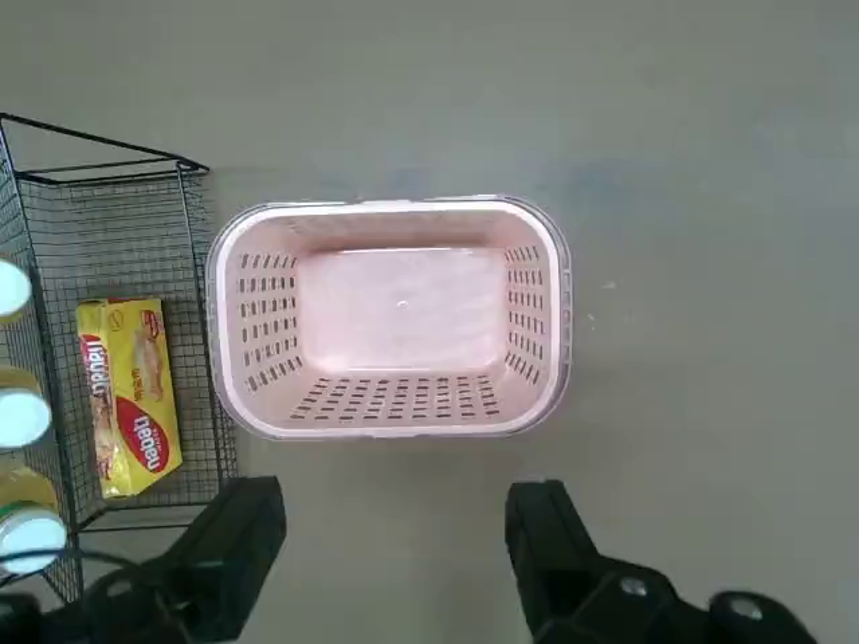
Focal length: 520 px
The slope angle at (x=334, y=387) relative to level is 82°.
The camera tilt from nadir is 5°.
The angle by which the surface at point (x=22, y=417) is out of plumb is 42°.
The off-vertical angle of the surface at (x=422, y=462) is 90°.
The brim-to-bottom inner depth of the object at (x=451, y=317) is 0.17 m.
